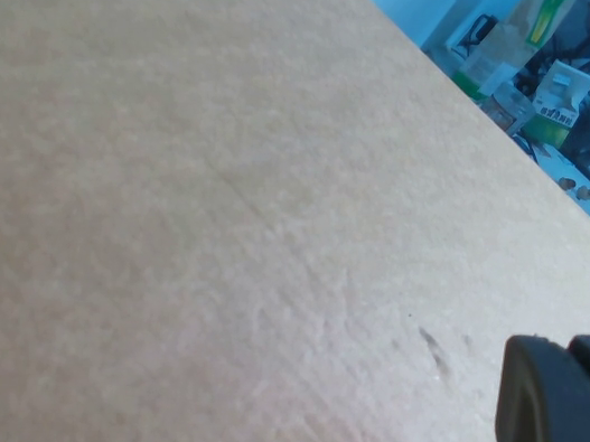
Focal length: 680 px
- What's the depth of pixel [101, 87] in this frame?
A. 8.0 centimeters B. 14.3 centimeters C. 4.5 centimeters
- B
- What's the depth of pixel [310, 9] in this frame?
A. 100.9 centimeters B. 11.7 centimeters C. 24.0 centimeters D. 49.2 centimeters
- C
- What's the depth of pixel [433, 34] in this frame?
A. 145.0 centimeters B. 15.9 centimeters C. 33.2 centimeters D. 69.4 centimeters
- A
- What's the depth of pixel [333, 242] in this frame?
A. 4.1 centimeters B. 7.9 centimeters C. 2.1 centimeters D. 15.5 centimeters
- D
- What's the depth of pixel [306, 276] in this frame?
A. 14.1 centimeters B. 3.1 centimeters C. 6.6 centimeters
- A
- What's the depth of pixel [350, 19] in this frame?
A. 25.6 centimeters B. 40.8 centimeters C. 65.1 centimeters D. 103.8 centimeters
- A
